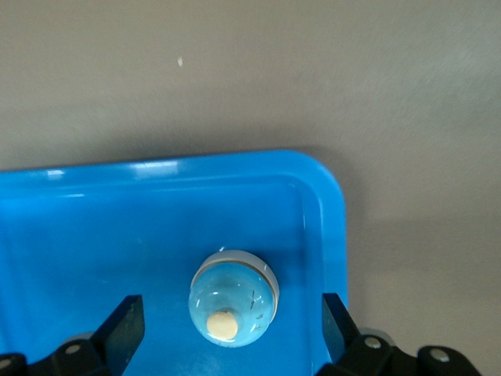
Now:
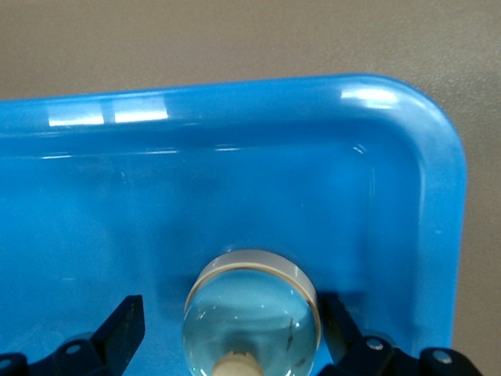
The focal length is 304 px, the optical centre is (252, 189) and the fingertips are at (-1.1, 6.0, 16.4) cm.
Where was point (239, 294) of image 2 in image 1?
[223, 277]
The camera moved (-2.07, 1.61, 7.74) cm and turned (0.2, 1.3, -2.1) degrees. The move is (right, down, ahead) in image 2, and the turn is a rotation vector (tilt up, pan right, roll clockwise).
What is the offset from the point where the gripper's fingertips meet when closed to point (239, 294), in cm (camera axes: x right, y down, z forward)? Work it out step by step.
Match in image 1: (223, 277)
Lens distortion: small
Without the rotation = (223, 277) rotated by (-0.2, -1.3, 2.1) degrees = (213, 277)
Parallax in x = 213 - 239 = -26 px
Pixels from centre = 213 - 252 = -39 px
Depth = (focal length * move right - pixels from centre * move ahead) / parallax = (304 * (-2.07) - (-39) * 7.74) / (-26) = (-629.28 - (-301.86)) / (-26) = -327.42 / (-26) = 12.6 cm
Right of the camera = (x - centre x) * depth / focal length = (239 - 252) * 12.6 / 304 = -0.5 cm
Down from the camera = (y - centre y) * depth / focal length = (294 - 189) * 12.6 / 304 = 4.4 cm
From the fingertips = (right, down, depth) - fingertips = (-0.5, 4.4, 12.6) - (-1.1, 6.0, 16.4) = (0.6, -1.6, -3.8) cm
If I closed now, would that point be between the fingertips? no
